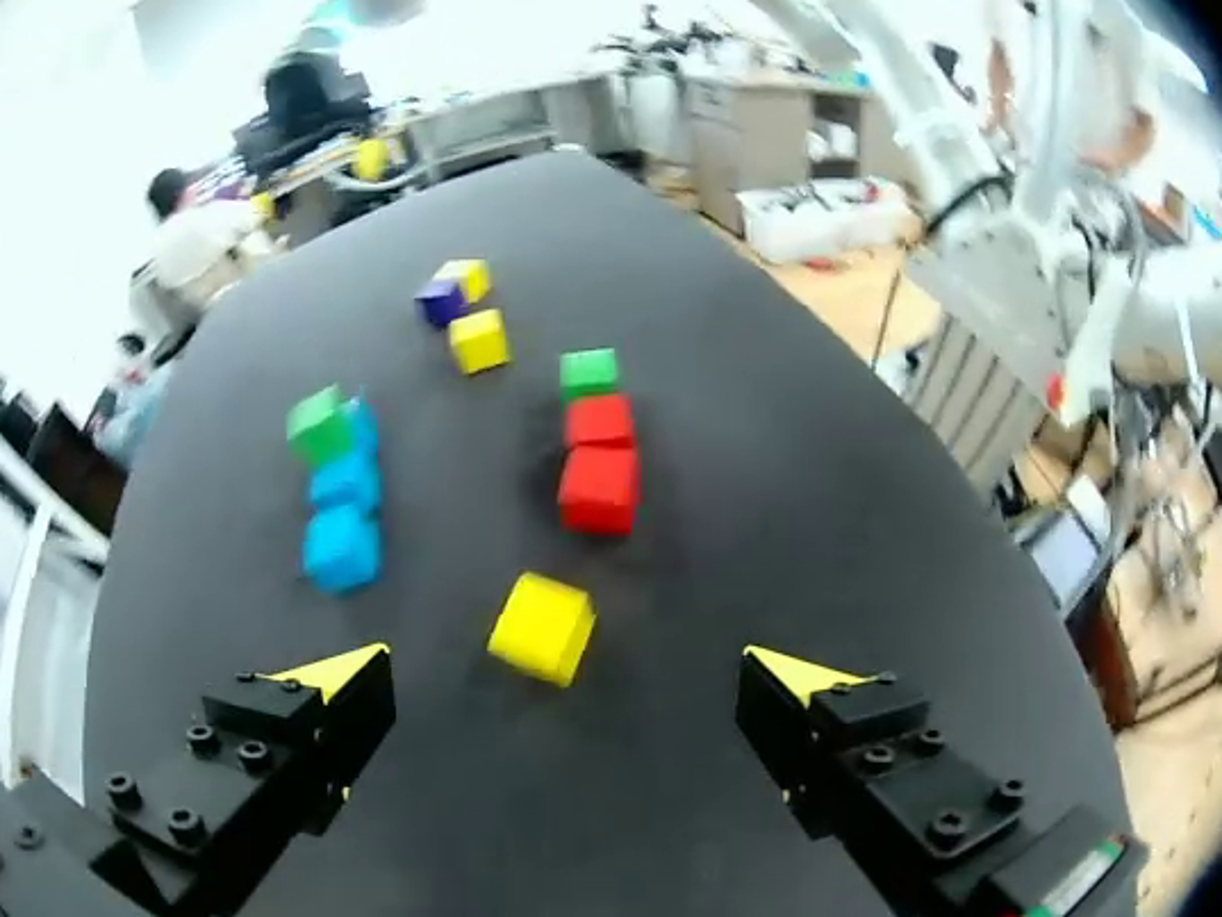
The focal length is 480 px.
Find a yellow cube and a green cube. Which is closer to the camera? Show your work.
Yellow cube: pixel (545, 626), depth ≈ 18.6 cm
Green cube: pixel (590, 372), depth ≈ 27.0 cm
Depths: 18.6 < 27.0
Closer to the camera: yellow cube
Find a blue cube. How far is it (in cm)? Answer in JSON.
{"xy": [342, 542], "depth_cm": 23.0}
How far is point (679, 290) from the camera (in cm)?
36.0
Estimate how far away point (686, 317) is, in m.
0.34
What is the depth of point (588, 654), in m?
0.20
